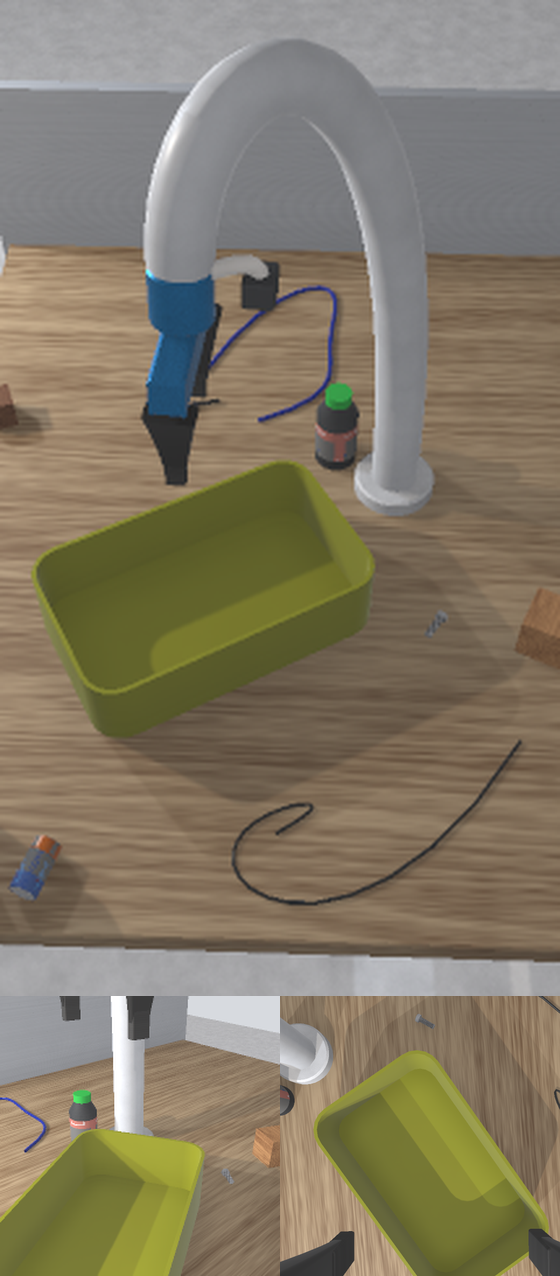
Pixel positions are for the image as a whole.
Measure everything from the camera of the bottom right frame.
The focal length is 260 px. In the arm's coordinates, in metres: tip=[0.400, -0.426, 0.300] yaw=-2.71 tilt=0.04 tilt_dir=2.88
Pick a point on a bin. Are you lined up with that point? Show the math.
Bin: at (429, 1171)
Going straight down, the gripper lands at: (435, 1173)
Offset right in the picture ≈ -0.010 m
Offset up in the picture ≈ 0.003 m
Picture right, in the arm's axes = (cos(yaw), sin(yaw)) = (cos(-2.71), sin(-2.71)) = (-0.908, -0.418)
Picture up, in the arm's axes = (-sin(yaw), cos(yaw)) = (0.418, -0.908)
Move = offset right · picture right + offset up · picture up = -0.010 · (-0.908, -0.418) + 0.003 · (0.418, -0.908) = (0.010, 0.001) m
Goal = tip + move = (0.400, -0.426) + (0.010, 0.001) = (0.410, -0.425) m
Distance to move = √(0.010² + 0.001²) = 0.010 m
Lined up (within 0.02 m)? 0.010 < 0.02, so yes
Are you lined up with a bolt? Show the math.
Bolt: at (424, 1021)
Going straight down, the gripper lands at: (435, 1173)
Offset right in the picture ≈ -0.015 m
Offset up in the picture ≈ 0.242 m
Picture right, in the arm's axes = (cos(yaw), sin(yaw)) = (cos(-2.71), sin(-2.71)) = (-0.908, -0.418)
Picture up, in the arm's axes = (-sin(yaw), cos(yaw)) = (0.418, -0.908)
Move = offset right · picture right + offset up · picture up = -0.015 · (-0.908, -0.418) + 0.242 · (0.418, -0.908) = (0.115, -0.213) m
Goal = tip + move = (0.400, -0.426) + (0.115, -0.213) = (0.515, -0.639) m
Distance to move = √(0.115² + (-0.213)²) = 0.242 m
Lined up (within 0.02 m)? 0.242 ≥ 0.02, so no
